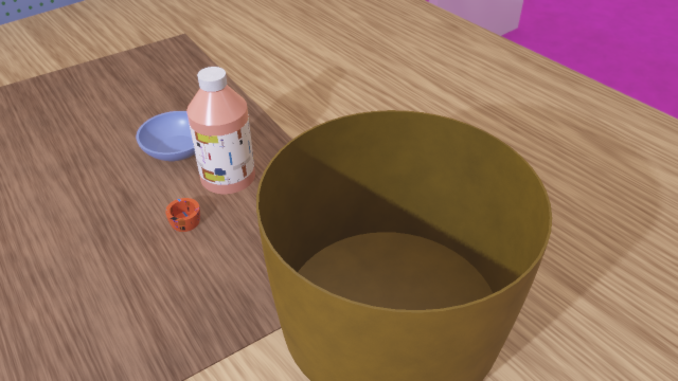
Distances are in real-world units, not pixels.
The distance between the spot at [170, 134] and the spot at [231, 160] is 15.7 centimetres.
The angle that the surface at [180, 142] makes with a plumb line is 90°.
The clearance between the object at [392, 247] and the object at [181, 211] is 13.1 centimetres.
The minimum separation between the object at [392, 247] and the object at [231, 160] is 13.1 centimetres.
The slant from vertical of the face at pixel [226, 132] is 0°.
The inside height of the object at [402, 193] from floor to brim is 15.6 centimetres.
